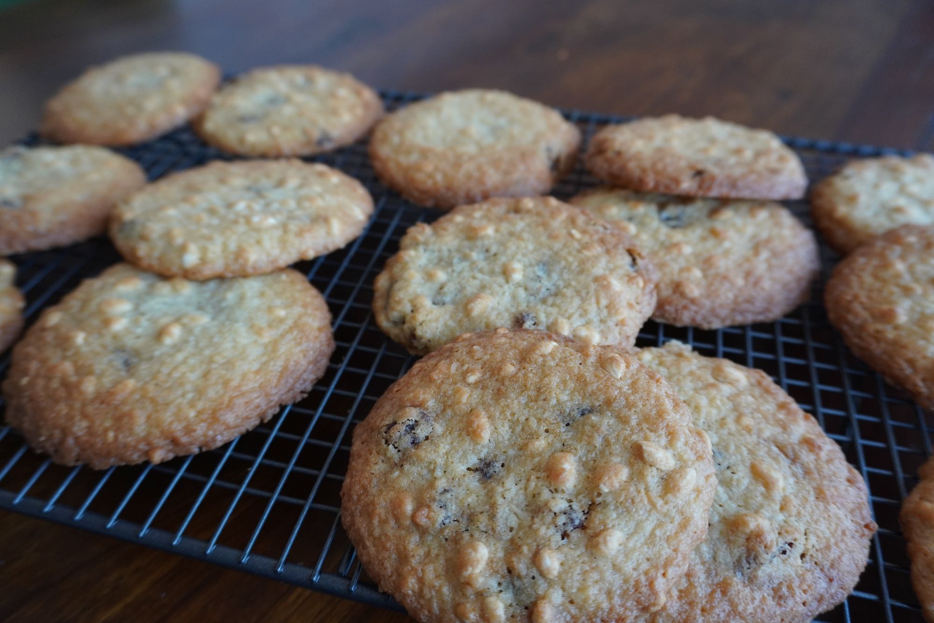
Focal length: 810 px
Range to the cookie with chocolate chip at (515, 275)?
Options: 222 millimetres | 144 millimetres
222 millimetres
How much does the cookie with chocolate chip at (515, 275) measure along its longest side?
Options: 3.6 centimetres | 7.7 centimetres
7.7 centimetres
